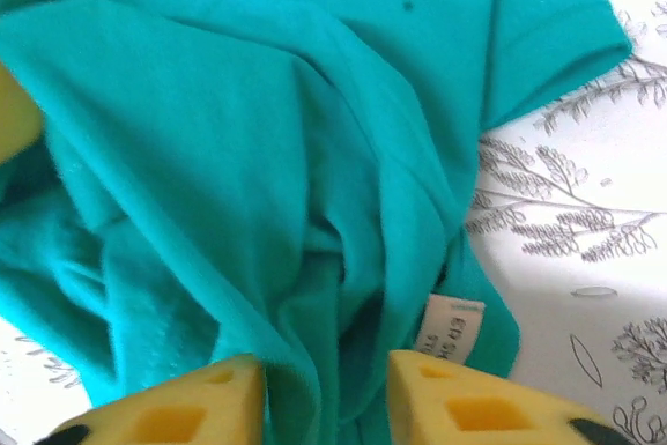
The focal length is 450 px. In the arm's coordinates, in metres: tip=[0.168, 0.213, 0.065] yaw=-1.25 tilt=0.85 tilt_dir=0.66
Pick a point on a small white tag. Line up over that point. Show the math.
Small white tag: pixel (452, 321)
Spot straight below the gripper: (327, 372)
Gap right in the picture ≈ 0.023 m
Gap up in the picture ≈ 0.011 m
Picture right, in the arm's axes = (cos(yaw), sin(yaw)) = (cos(-1.25), sin(-1.25)) = (0.315, -0.949)
Picture up, in the arm's axes = (-sin(yaw), cos(yaw)) = (0.949, 0.315)
Move = gap right × picture right + gap up × picture up = 0.023 × (0.315, -0.949) + 0.011 × (0.949, 0.315) = (0.018, -0.018) m
Target = tip + move = (0.168, 0.213) + (0.018, -0.018) = (0.186, 0.195) m
Length of the move = √(0.018² + (-0.018)²) = 0.025 m
Already lined up (within 0.02 m)? 0.025 ≥ 0.02, so no
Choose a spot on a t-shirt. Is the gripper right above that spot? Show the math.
T-shirt: pixel (267, 97)
Spot straight below the gripper: (327, 372)
Gap right in the picture ≈ -0.009 m
Gap up in the picture ≈ 0.062 m
Picture right, in the arm's axes = (cos(yaw), sin(yaw)) = (cos(-1.25), sin(-1.25)) = (0.315, -0.949)
Picture up, in the arm's axes = (-sin(yaw), cos(yaw)) = (0.949, 0.315)
Move = gap right × picture right + gap up × picture up = -0.009 × (0.315, -0.949) + 0.062 × (0.949, 0.315) = (0.056, 0.028) m
Target = tip + move = (0.168, 0.213) + (0.056, 0.028) = (0.224, 0.241) m
Length of the move = √(0.056² + 0.028²) = 0.063 m
Lined up (within 0.02 m)? 0.063 ≥ 0.02, so no
